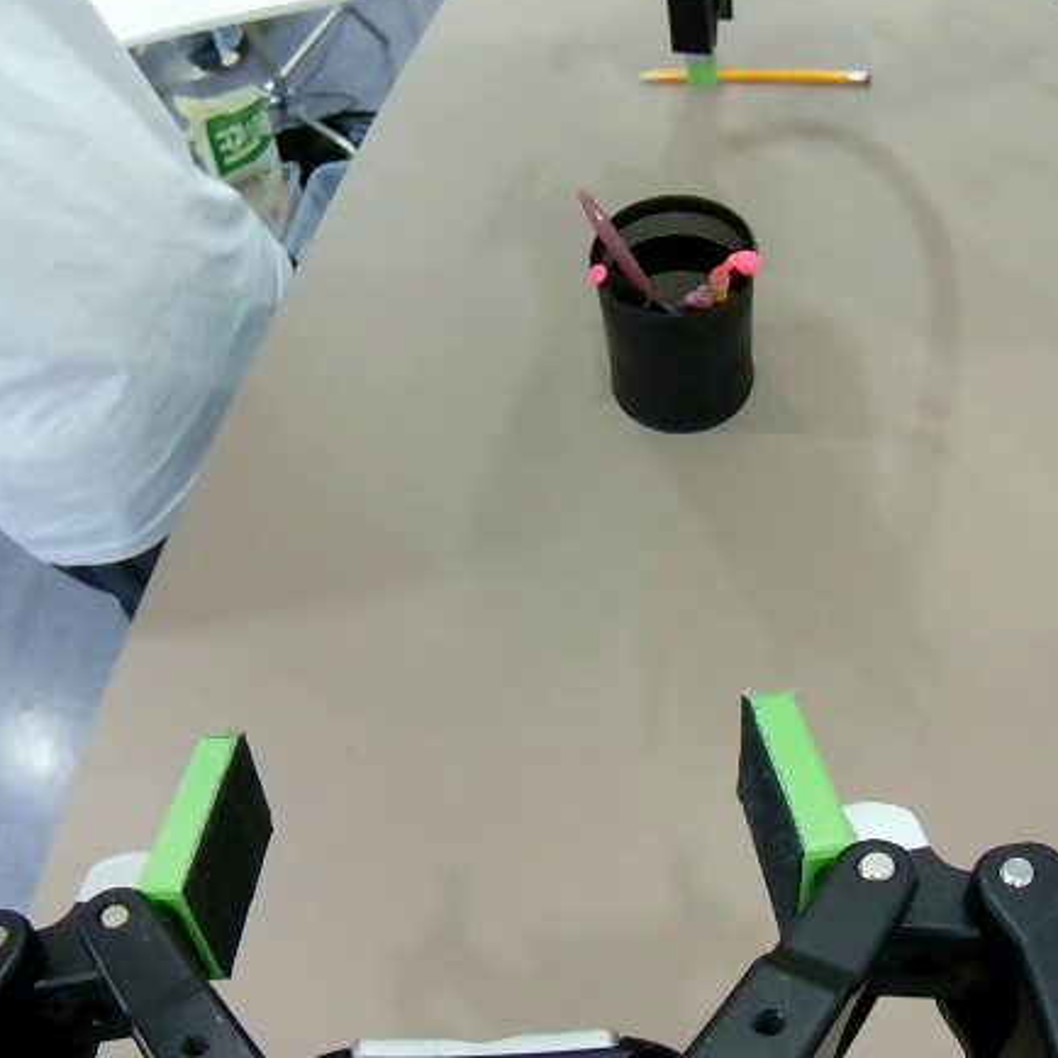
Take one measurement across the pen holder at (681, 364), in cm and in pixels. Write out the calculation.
Physical size ≈ 12.6 cm
Opposite edges: (673, 430), (677, 196)
Size in pixels = √((677 - 673)² + (430 - 196)²) = 234 px
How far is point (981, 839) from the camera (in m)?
0.340
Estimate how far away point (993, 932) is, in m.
0.080
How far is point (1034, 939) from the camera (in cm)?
7.5
